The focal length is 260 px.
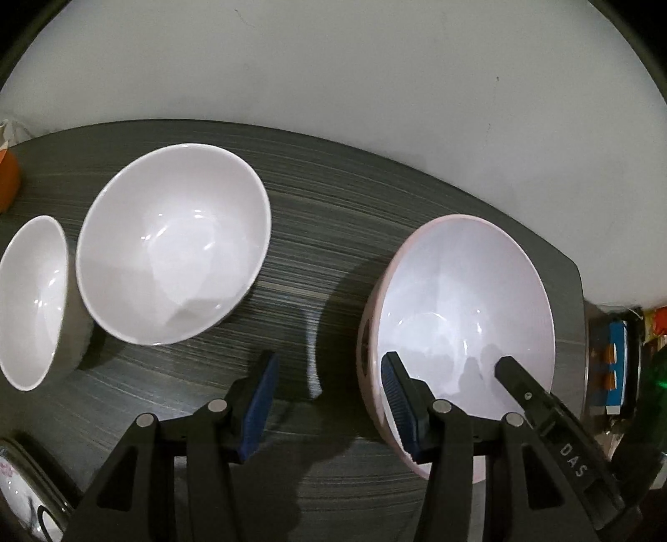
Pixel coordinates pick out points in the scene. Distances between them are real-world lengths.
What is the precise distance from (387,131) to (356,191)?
6.7 centimetres

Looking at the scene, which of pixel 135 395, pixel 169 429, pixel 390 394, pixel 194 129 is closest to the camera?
pixel 169 429

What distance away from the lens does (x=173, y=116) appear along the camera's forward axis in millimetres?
189

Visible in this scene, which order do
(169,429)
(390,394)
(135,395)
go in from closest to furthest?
(169,429) → (390,394) → (135,395)

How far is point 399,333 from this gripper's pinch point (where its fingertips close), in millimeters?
63

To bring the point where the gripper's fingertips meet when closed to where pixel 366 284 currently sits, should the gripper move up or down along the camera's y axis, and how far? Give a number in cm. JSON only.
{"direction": "up", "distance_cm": 3.8}

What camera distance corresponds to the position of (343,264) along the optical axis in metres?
0.192

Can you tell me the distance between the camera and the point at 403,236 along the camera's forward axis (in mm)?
213

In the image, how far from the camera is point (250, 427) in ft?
0.230

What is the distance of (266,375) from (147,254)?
5.23 inches

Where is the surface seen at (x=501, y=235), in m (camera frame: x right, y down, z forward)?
(0.110, -0.035, 0.139)

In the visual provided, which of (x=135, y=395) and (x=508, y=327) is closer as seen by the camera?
(x=135, y=395)

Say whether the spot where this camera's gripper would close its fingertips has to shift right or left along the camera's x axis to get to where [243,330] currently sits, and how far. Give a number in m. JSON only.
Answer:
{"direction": "left", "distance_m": 0.058}

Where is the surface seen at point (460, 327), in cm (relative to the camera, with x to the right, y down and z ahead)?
(9.8, 2.9, 17.7)

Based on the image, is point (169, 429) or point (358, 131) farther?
point (358, 131)

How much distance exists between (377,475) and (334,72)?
0.310 metres

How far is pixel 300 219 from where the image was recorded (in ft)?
0.636

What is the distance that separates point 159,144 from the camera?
7.20 inches

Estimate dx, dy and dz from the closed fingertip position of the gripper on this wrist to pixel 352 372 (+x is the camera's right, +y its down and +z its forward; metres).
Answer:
(0.014, 0.023, 0.041)

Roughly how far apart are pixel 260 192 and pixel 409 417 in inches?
4.81

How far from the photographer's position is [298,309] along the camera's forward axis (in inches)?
6.89

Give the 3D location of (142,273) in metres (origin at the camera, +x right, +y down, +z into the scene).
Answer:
(-0.132, -0.011, 0.144)

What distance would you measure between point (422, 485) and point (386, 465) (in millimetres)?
44

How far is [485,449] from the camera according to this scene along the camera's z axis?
0.201ft

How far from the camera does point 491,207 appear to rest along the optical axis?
0.260 metres

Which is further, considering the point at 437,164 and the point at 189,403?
the point at 437,164

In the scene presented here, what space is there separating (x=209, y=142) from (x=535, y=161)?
1.046ft
